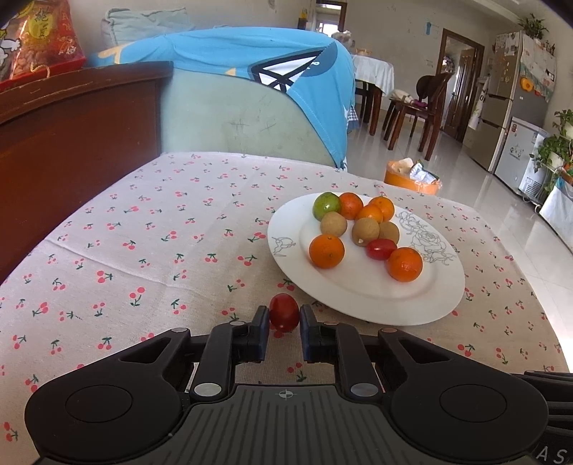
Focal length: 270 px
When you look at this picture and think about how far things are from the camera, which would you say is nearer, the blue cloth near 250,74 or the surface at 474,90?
The blue cloth near 250,74 is closer.
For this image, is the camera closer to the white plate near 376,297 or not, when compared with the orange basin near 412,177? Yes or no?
Yes.
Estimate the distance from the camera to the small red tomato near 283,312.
I'd estimate 0.143 m.
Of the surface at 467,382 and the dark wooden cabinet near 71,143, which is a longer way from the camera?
the dark wooden cabinet near 71,143
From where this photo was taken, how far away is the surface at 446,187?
Looks like 1.662 m.
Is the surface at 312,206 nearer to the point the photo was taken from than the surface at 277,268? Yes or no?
No.
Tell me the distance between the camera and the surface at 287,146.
Around 0.412 m.
